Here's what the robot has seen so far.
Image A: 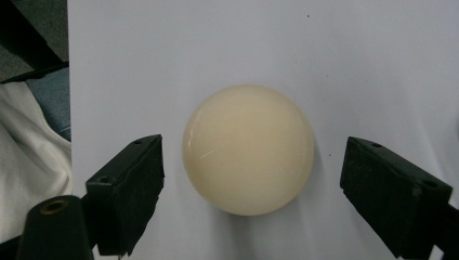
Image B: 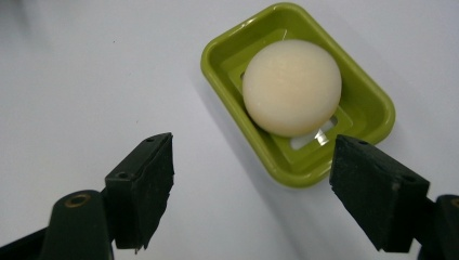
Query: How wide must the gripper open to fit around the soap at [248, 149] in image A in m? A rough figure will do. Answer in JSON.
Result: {"result_m": 0.06}
